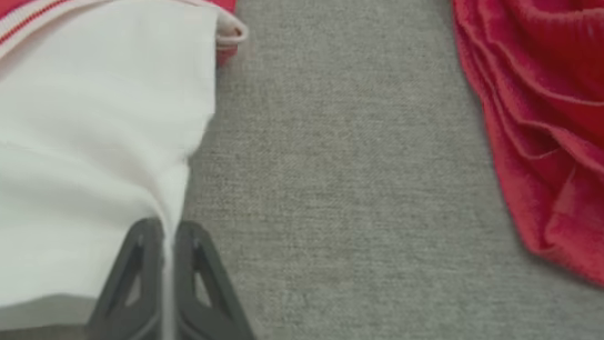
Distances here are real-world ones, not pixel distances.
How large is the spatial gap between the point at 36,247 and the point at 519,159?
134 millimetres

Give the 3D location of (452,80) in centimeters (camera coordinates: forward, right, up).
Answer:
(20.2, 4.7, 2.9)

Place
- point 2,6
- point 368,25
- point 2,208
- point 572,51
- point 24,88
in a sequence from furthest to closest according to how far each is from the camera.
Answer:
point 368,25, point 572,51, point 2,6, point 24,88, point 2,208

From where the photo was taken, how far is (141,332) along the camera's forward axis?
0.073 metres

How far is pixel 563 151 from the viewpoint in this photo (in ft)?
0.539

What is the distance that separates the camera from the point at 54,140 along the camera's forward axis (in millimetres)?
126

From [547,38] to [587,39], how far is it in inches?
0.61

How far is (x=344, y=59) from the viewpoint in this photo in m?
0.198

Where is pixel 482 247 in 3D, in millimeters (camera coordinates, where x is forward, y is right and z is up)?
(156, 44, -20)

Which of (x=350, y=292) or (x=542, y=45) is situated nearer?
(x=350, y=292)

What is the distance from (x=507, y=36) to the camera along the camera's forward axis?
0.681ft

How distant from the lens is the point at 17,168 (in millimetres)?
116

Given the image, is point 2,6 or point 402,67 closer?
point 2,6

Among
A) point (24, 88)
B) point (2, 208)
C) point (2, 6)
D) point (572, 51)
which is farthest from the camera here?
point (572, 51)

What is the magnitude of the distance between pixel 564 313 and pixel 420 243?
0.035 meters

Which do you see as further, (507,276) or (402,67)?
(402,67)

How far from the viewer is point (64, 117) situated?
0.128 metres

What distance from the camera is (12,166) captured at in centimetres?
11.6

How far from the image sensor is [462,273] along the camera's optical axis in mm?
149

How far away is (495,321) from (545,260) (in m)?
0.025

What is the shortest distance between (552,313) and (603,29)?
0.255ft

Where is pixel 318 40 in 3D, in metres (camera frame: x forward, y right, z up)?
(0.203, 0.005, 0.045)
